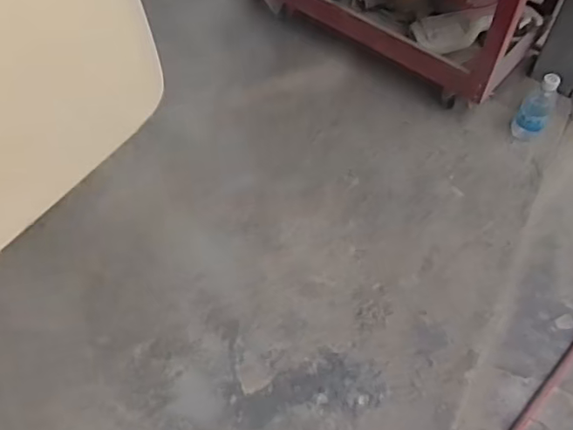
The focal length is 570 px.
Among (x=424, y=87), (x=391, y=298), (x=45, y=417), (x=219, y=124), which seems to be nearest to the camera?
(x=45, y=417)

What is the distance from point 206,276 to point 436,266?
432 mm

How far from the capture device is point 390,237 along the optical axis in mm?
1107

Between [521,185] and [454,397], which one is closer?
[454,397]

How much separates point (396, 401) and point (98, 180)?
67.3cm

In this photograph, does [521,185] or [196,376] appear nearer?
[196,376]

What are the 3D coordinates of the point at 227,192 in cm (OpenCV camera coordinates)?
(-12.0, -4.6, 115.4)

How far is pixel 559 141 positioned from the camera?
1271 mm

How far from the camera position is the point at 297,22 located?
1400mm

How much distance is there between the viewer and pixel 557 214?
3.851 ft

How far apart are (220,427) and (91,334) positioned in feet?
0.90

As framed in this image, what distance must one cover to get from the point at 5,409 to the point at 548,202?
107.7 cm

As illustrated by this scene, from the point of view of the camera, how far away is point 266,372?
3.086ft

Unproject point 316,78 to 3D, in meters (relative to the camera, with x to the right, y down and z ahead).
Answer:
(0.070, -0.319, 1.335)

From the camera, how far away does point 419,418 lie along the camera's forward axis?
906 mm

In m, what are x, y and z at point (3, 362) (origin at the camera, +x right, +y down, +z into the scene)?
(-0.455, 0.238, 0.916)

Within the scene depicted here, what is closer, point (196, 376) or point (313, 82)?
point (196, 376)

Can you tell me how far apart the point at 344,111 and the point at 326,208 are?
29.2cm

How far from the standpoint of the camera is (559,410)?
0.94 m

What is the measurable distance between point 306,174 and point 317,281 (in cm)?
26.0

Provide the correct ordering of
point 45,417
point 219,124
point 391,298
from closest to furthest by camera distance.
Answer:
point 45,417, point 391,298, point 219,124

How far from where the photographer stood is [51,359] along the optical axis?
93.3cm

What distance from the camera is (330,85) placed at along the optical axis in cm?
133.1
